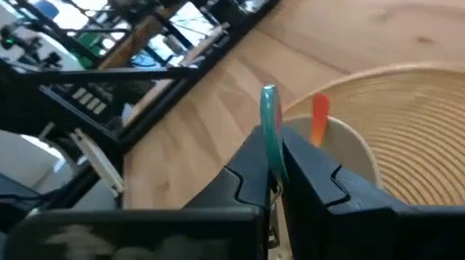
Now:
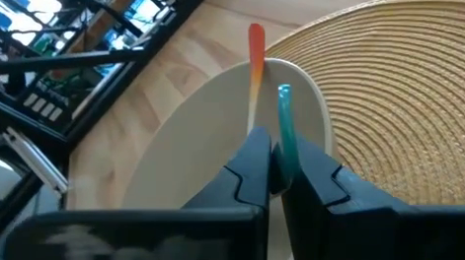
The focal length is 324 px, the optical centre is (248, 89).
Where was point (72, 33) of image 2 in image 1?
[121, 35]
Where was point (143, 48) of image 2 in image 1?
[197, 67]
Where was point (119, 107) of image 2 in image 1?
[172, 120]
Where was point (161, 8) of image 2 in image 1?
[213, 26]
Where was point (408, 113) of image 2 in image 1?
[446, 178]
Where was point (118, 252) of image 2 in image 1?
on the gripper
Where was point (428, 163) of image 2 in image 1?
hidden
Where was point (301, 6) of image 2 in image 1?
[352, 53]
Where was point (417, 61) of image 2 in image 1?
[457, 131]
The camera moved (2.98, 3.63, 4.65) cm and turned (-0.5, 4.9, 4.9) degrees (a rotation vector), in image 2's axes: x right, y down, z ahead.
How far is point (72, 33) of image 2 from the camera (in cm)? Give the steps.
Same point in image 1: (121, 35)
Lens distortion: small
Without the rotation = (121, 35) rotated by (0.5, -4.9, -4.9) degrees = (83, 43)
Parallax in x = 83 - 72 = 11 px
Pixels from centre = 83 - 248 = -165 px
Depth = (focal length * move right - pixels from centre * move ahead) / parallax = (324 * 2.98 - (-165) * 4.65) / 11 = (965.52 - (-767.25)) / 11 = 1732.77 / 11 = 157.5 cm
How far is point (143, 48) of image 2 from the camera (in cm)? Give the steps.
Same point in image 1: (197, 67)
Lens distortion: small
Without the rotation = (197, 67) rotated by (0.5, -4.9, -4.9) degrees = (166, 69)
Parallax in x = 166 - 143 = 23 px
Pixels from centre = 166 - 248 = -82 px
Depth = (focal length * move right - pixels from centre * move ahead) / parallax = (324 * 2.98 - (-82) * 4.65) / 23 = (965.52 - (-381.3)) / 23 = 1346.82 / 23 = 58.6 cm
